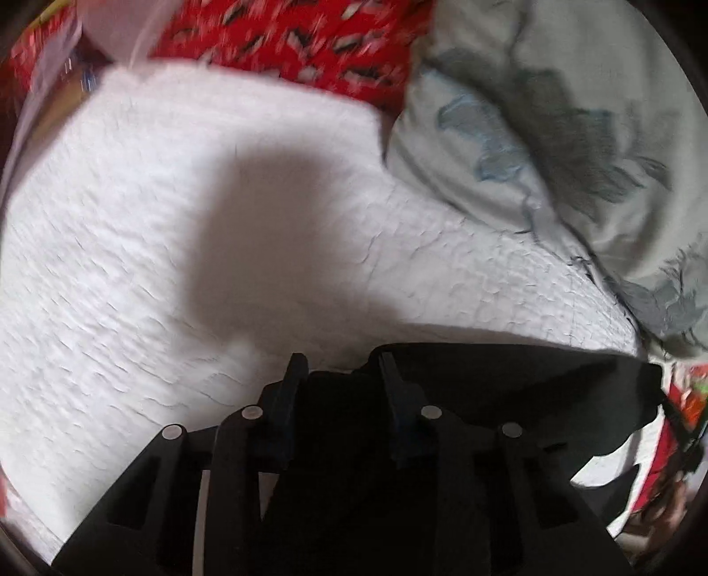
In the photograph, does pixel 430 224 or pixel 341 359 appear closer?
pixel 341 359

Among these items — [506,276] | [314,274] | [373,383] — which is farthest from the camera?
[506,276]

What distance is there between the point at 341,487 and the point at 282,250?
117 mm

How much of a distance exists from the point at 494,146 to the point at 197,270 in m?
0.202

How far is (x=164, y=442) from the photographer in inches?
2.33

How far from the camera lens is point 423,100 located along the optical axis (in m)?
0.147

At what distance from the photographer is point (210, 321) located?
4.82 inches

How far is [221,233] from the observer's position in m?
0.136

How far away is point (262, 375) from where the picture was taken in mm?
120

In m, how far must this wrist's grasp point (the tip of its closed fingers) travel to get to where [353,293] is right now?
0.035

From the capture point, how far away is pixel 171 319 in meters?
0.119

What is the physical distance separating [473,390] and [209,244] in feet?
0.535

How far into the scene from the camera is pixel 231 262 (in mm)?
133

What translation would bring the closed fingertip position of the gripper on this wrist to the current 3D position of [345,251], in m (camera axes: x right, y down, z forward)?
(0.002, -0.055, 0.013)

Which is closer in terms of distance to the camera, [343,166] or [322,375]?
[322,375]

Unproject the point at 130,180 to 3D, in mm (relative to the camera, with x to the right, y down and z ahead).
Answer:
(-150, -78, 138)

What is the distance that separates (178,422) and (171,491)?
7.5 centimetres

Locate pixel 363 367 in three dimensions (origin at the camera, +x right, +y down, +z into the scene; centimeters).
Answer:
(1.0, 3.6, 12.6)

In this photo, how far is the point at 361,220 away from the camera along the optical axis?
15.1cm

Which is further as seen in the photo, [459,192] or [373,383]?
[459,192]

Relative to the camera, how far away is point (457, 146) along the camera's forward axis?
0.154 metres

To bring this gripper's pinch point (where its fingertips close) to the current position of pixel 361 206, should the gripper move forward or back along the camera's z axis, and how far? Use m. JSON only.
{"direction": "forward", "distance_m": 0.024}

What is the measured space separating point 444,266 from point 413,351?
0.177ft

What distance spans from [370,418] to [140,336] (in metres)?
0.122

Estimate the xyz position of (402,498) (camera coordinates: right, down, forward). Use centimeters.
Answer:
(2.7, 9.1, 9.1)

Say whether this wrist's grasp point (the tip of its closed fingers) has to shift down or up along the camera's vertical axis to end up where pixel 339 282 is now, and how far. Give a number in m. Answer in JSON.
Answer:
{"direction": "up", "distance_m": 0.039}

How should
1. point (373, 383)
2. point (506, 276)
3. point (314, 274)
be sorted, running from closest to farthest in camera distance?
point (373, 383)
point (314, 274)
point (506, 276)
